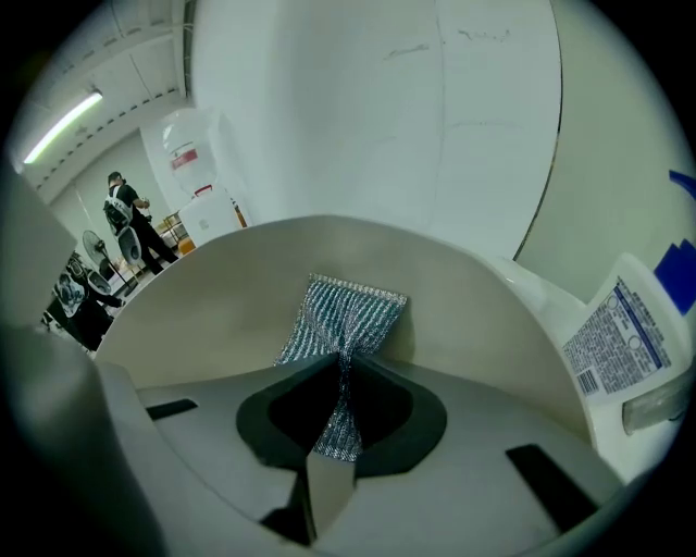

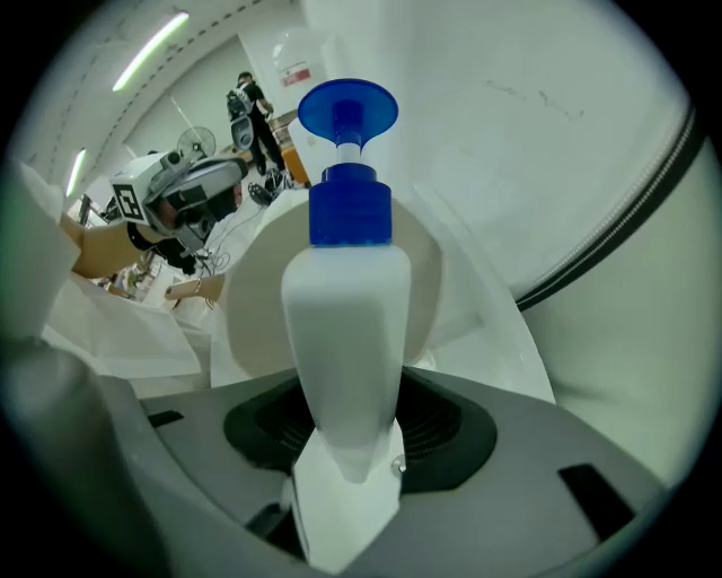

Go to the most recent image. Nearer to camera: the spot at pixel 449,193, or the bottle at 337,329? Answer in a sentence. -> The bottle at 337,329 is nearer the lens.
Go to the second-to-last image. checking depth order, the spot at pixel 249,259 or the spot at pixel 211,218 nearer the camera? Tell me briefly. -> Closer: the spot at pixel 249,259
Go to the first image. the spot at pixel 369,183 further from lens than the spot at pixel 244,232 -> Yep.
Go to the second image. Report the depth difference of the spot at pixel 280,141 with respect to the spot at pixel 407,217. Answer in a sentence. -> Depth difference is 2252 mm.
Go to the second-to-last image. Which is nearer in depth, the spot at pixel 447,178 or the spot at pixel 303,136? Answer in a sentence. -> The spot at pixel 447,178 is in front.
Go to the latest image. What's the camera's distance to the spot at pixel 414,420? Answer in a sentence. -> The spot at pixel 414,420 sits about 55 mm away.
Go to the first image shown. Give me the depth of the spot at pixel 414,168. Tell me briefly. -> About 148 mm.
